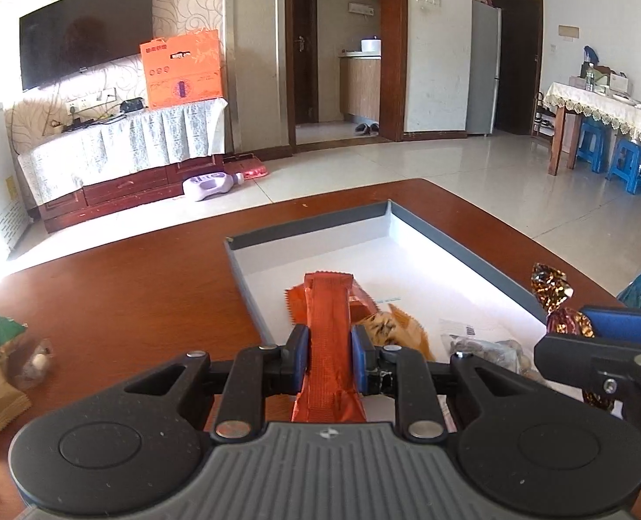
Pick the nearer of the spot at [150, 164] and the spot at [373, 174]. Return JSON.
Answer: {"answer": "spot at [150, 164]"}
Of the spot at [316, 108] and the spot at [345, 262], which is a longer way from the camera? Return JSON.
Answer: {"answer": "spot at [316, 108]"}
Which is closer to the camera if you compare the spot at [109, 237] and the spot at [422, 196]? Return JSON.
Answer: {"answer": "spot at [422, 196]"}
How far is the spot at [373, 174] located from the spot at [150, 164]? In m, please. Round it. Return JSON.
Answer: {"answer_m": 1.3}
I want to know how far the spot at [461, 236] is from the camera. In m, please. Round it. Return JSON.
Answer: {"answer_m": 0.3}
